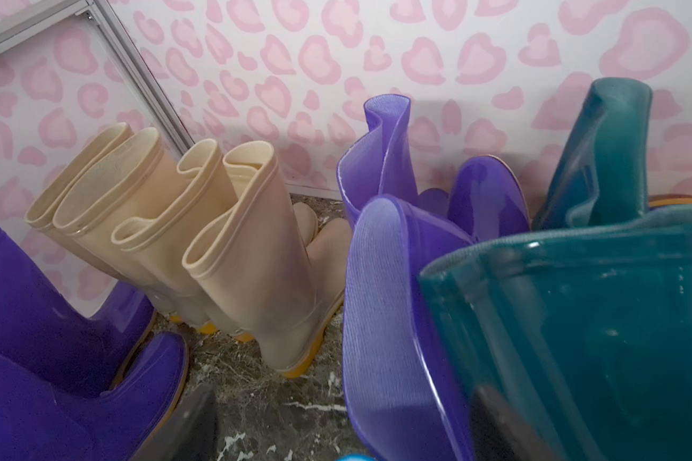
[request] Estimate the left/right move needed to align the gripper with the smooth beige rubber boot near column 274, row 283. Give it in m. Digits only. Count right as positive.
[reply] -0.070
[request] would 0.12m of forward travel leave the gripper short of the smooth beige rubber boot near column 274, row 283
[reply] yes
